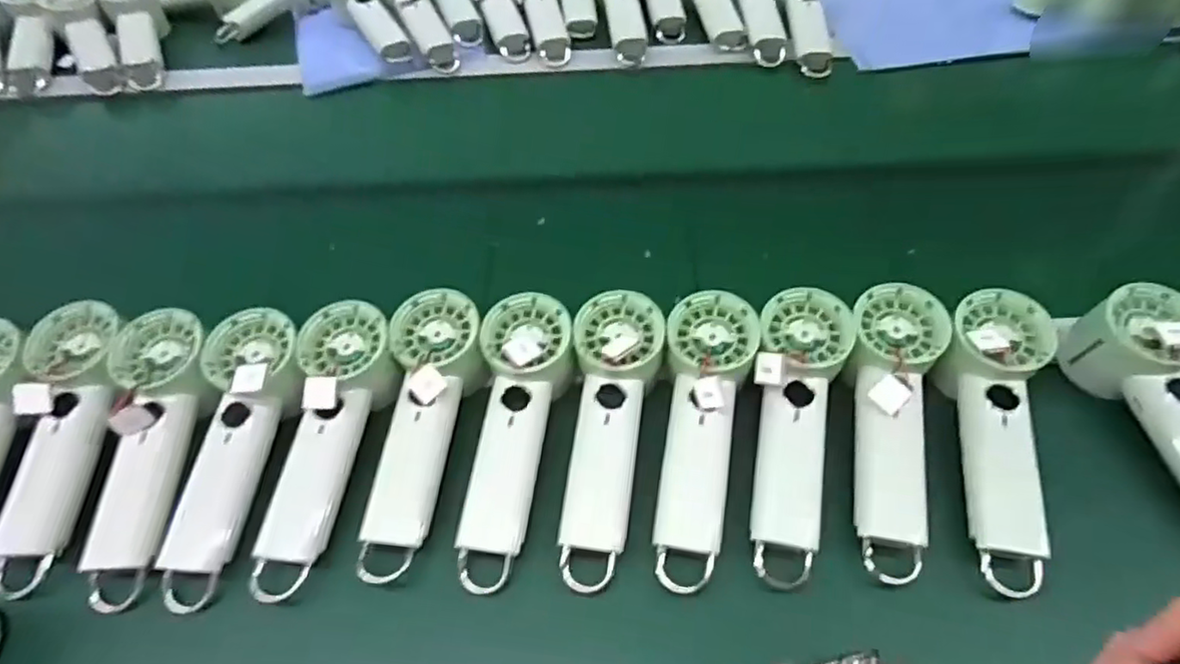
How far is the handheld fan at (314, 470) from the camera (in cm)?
43.9
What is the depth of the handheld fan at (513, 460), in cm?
43.9
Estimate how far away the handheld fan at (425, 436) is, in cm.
43.8
